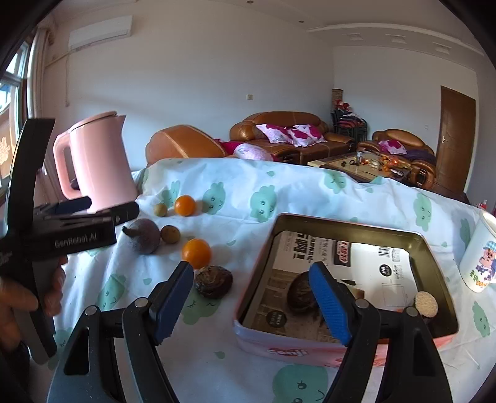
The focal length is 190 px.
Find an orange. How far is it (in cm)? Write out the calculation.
Pixel: (197, 252)
Opposite edges: (185, 244), (209, 262)
Span in pixels = √((209 − 185)² + (262 − 244)²) = 30 px
True span ≈ 3.5 cm
Distance = focal length × true span ÷ span in pixels = 190 × 3.5 ÷ 30 = 22.2 cm
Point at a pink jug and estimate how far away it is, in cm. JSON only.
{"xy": [99, 170], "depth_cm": 28.6}
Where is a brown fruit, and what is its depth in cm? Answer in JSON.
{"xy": [169, 234], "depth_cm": 24.6}
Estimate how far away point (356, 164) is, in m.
1.595
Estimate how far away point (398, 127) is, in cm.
276.8
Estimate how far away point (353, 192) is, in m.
0.265
